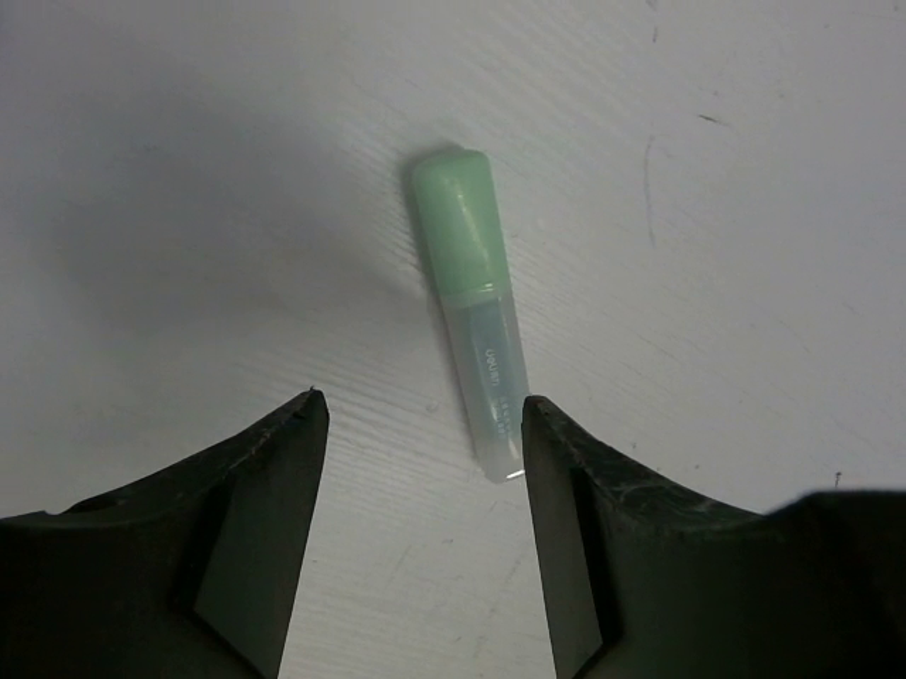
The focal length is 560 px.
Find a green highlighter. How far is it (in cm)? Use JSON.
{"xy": [455, 184], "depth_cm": 16.4}
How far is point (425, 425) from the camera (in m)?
0.204
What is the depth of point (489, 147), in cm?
17.7
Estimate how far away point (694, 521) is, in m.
0.065
